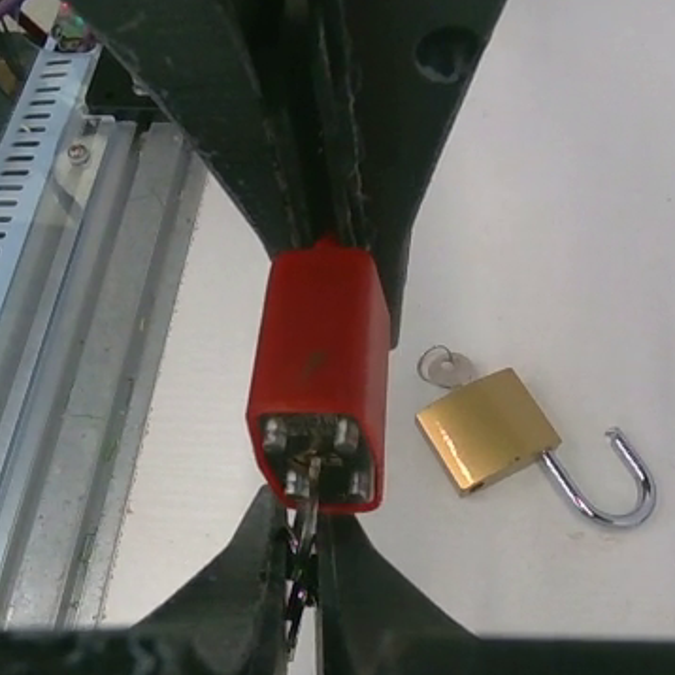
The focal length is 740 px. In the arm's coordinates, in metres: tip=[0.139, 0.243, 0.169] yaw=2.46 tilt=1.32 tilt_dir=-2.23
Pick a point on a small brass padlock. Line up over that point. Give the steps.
Small brass padlock: at (487, 430)
Spot straight below the gripper: (304, 504)
Error right in the image ≈ 0.063 m
Error up in the image ≈ 0.078 m
Image right, in the arm's axes = (cos(yaw), sin(yaw)) = (cos(2.46), sin(2.46)) = (-0.777, 0.630)
Image up, in the arm's axes = (-sin(yaw), cos(yaw)) = (-0.630, -0.777)
Move = error right * image right + error up * image up = 0.063 * (-0.777, 0.630) + 0.078 * (-0.630, -0.777) = (-0.098, -0.021) m
Target = tip + move = (0.139, 0.243) + (-0.098, -0.021) = (0.041, 0.222) m
Distance to move = sqrt((-0.098)^2 + (-0.021)^2) = 0.100 m
Lined up already (within 0.02 m)? 0.100 >= 0.02, so no
